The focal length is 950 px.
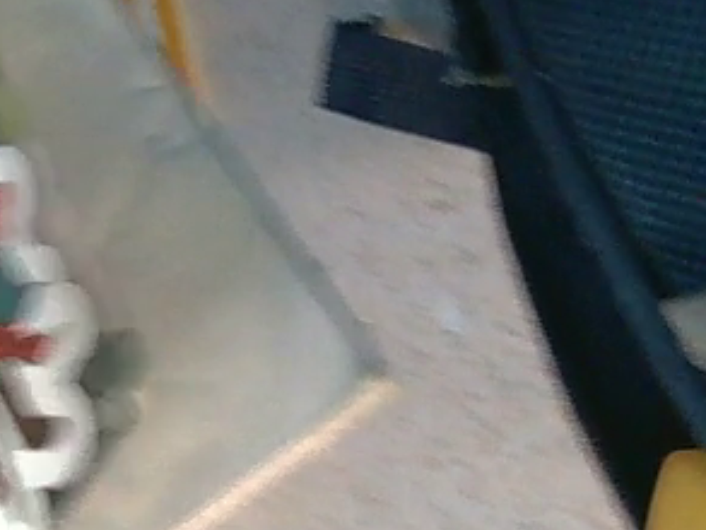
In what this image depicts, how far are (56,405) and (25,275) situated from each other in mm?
17

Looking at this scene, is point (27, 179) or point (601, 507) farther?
point (601, 507)

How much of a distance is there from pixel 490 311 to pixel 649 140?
0.148 meters

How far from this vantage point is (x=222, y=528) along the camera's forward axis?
393 mm

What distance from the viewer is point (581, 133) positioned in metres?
0.134

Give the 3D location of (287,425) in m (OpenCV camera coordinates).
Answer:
(-0.007, 0.017, 0.104)

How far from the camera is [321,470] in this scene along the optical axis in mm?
336

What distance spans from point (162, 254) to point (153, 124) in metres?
0.017

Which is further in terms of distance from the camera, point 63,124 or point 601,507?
point 601,507

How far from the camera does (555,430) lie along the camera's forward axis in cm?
25.6

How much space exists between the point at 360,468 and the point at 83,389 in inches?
8.31

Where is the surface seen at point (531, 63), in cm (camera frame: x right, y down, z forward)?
(2.6, -2.9, 14.0)

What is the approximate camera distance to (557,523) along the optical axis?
257mm

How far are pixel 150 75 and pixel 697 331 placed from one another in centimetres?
7.6

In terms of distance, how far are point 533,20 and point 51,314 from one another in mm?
79

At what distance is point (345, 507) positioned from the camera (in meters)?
0.326

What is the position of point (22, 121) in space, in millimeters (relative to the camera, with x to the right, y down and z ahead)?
(-45, -19, 123)

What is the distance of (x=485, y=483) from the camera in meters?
0.276

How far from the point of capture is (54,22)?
123mm

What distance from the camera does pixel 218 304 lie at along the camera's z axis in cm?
10.9

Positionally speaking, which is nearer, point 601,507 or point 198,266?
point 198,266
